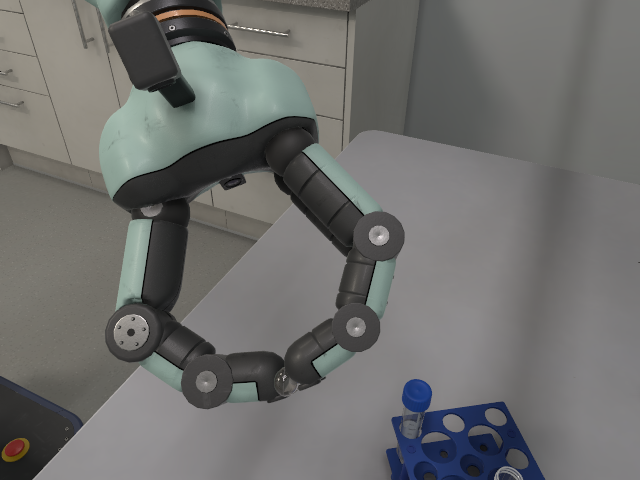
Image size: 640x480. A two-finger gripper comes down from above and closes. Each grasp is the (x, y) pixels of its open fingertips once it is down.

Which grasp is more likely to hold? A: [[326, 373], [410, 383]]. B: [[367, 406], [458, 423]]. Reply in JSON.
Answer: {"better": "B", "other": "misses"}

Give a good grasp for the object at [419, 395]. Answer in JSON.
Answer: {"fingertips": [[384, 407], [440, 423]]}

